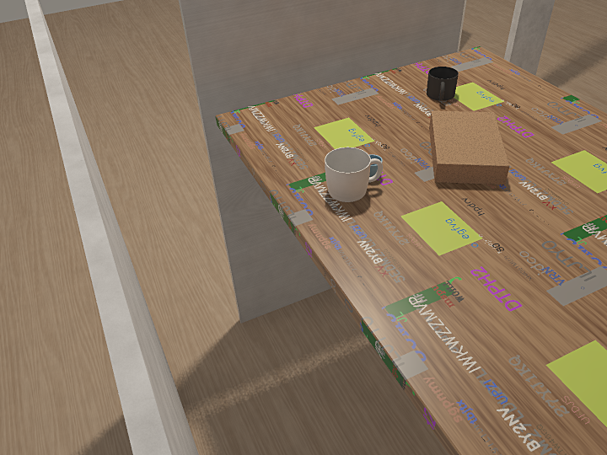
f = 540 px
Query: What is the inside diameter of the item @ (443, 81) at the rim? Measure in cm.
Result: 7.0
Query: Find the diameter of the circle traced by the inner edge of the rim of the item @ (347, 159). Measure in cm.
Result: 8.5
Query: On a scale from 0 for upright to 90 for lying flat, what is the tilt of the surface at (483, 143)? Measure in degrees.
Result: 90
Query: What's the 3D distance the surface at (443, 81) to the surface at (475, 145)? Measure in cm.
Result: 27.7
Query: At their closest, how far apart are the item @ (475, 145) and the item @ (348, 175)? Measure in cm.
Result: 10.7
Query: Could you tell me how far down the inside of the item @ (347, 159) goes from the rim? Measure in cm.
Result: 7.2
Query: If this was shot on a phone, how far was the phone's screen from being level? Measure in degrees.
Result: 49
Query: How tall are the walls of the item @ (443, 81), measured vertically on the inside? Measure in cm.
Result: 5.0
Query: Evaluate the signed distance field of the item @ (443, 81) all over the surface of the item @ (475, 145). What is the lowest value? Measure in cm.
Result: 10.1
